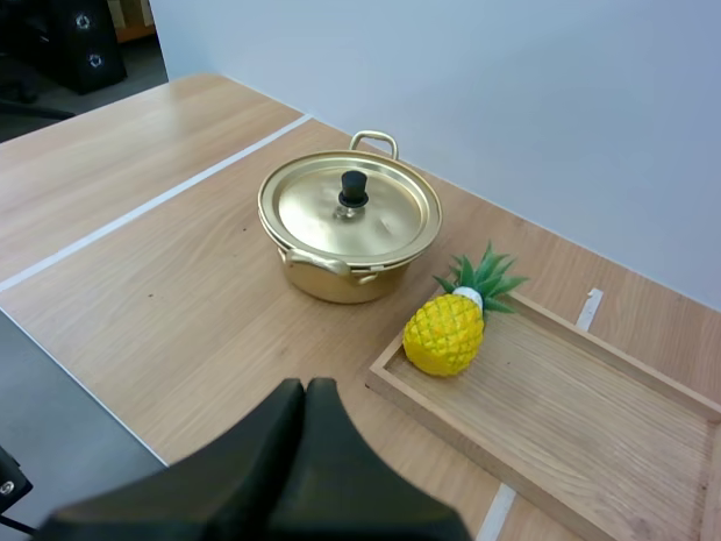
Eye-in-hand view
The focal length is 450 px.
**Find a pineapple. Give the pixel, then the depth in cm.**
column 448, row 332, 33.8 cm

